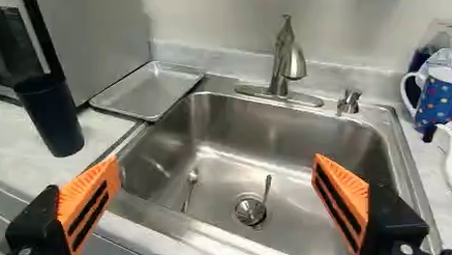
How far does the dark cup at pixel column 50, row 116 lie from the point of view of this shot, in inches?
19 inches.
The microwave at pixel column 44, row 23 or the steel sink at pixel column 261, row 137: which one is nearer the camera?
The microwave.
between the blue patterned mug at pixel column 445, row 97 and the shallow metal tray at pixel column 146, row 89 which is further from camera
The shallow metal tray.
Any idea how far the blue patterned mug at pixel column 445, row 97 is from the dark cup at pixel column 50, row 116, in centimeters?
82 centimeters.
